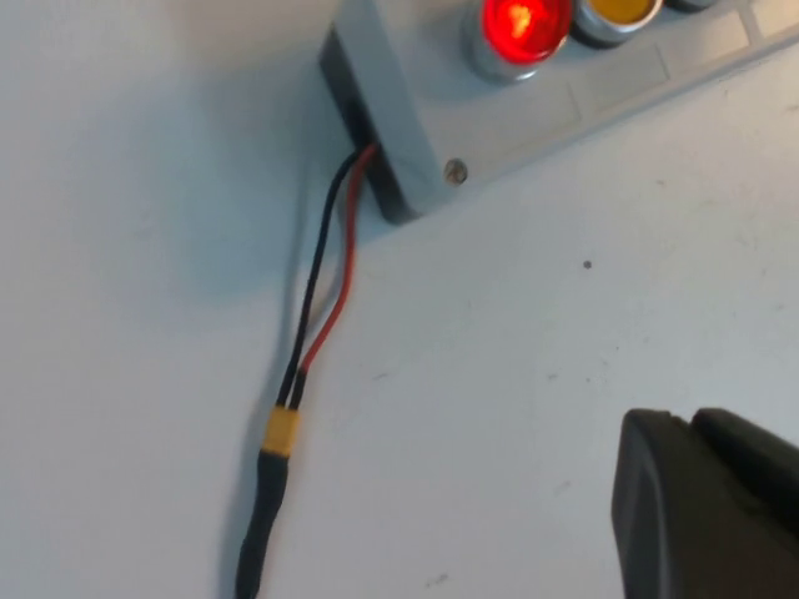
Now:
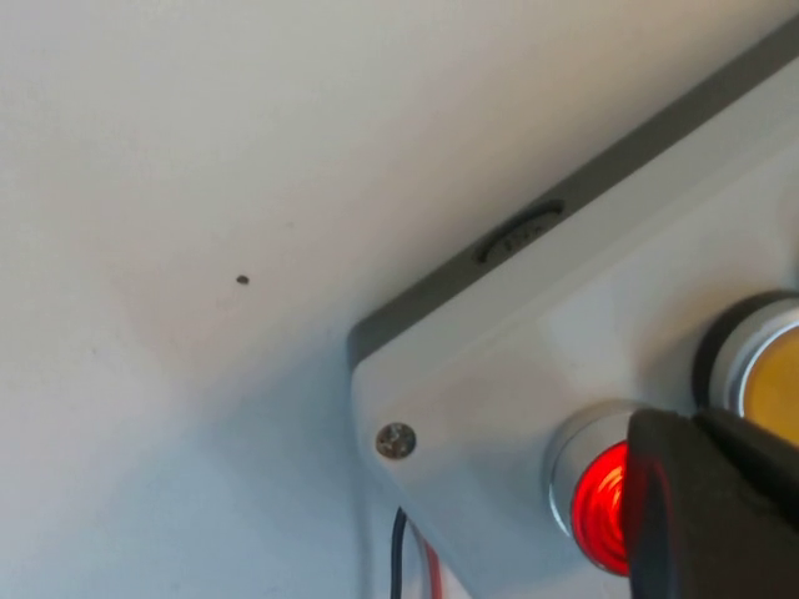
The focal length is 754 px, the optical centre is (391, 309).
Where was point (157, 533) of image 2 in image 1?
[149, 180]
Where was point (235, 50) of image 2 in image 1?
out of view
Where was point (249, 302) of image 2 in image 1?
[252, 31]
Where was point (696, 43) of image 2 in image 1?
out of view
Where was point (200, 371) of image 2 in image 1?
[208, 68]
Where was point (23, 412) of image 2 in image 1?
[75, 64]
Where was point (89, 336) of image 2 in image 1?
[137, 24]
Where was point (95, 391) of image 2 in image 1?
[131, 63]
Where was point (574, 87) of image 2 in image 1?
out of view
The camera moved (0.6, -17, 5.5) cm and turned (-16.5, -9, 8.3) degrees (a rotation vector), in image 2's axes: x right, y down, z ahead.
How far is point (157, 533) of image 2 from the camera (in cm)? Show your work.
In image 1: (149, 180)
Lens distortion: small
With the camera's turn undone = (149, 180) rotated by (16.5, 9, -8.3) degrees = (226, -20)
Parallax in y = -20 − 533 = -553 px
Pixels from centre = -20 − 309 = -329 px
Depth = (focal length × move down − pixels from centre × move ahead) / parallax = (754 × (-17) − (-329) × 5.5) / (-553) = (-12818 − (-1809.5)) / (-553) = -11008.5 / (-553) = 19.9 cm
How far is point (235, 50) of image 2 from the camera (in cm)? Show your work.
In image 1: out of view, so can't triangulate
Depth by eye ≈ 17.6 cm
